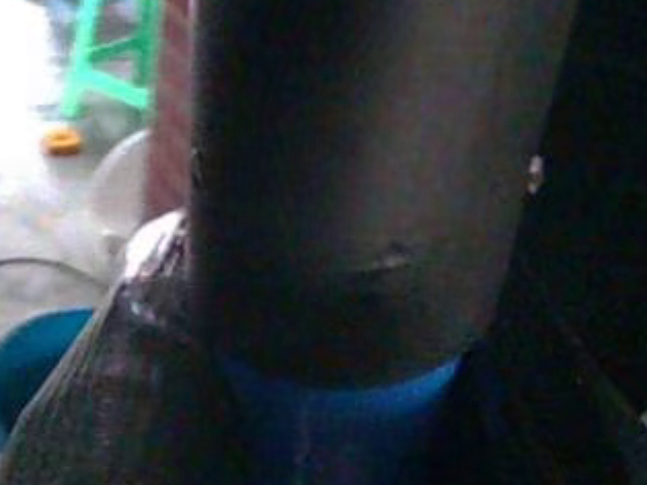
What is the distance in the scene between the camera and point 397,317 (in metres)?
0.063

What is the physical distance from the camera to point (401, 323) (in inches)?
2.50

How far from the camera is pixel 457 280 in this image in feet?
0.209

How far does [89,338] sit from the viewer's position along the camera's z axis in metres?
0.073

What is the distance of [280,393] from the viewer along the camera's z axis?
0.218 ft

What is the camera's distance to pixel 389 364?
0.065 meters

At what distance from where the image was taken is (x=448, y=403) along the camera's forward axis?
7.3 cm
